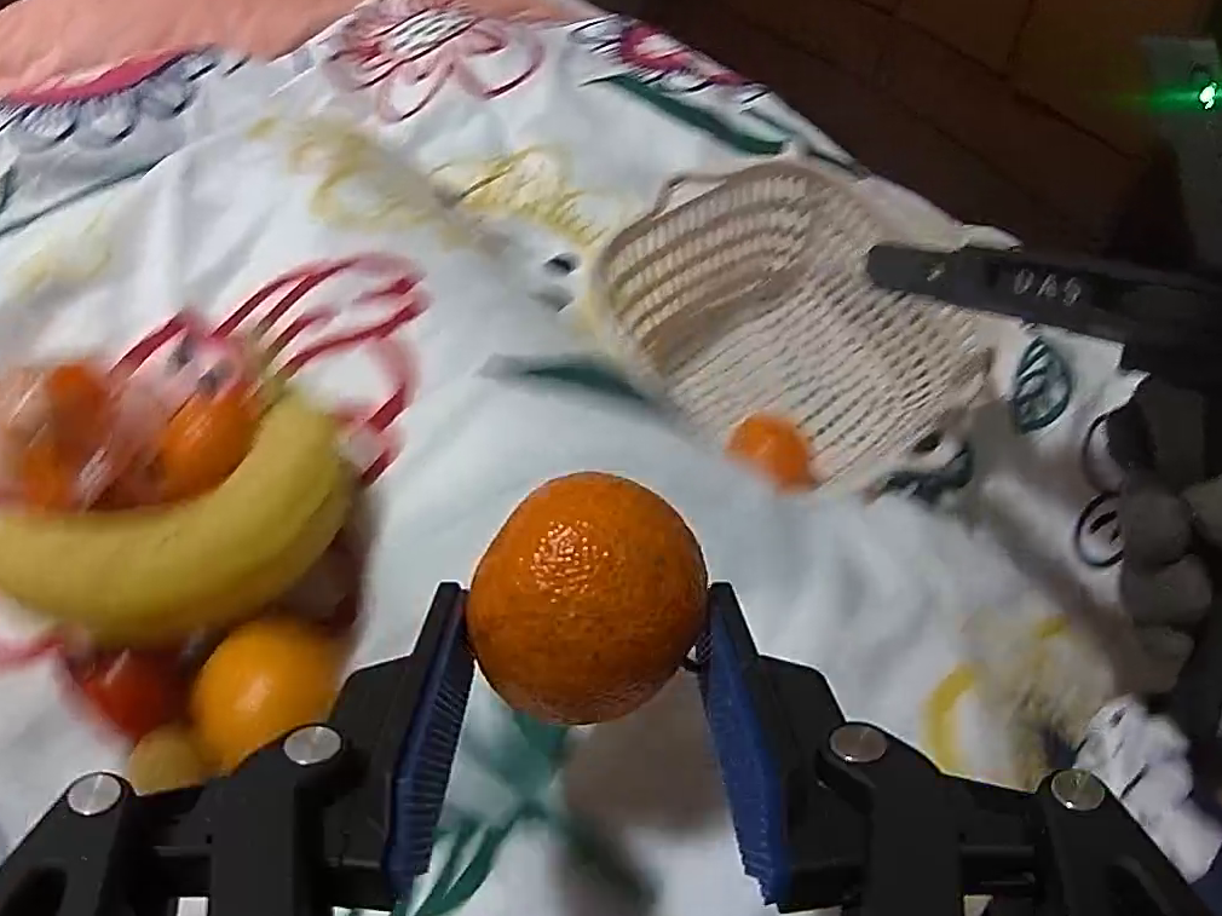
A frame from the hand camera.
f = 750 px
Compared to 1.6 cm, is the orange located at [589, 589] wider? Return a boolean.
true
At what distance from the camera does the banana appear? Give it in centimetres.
approx. 15.2 cm
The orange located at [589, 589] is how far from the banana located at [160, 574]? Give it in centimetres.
approx. 11.0 cm
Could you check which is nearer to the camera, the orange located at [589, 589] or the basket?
the orange
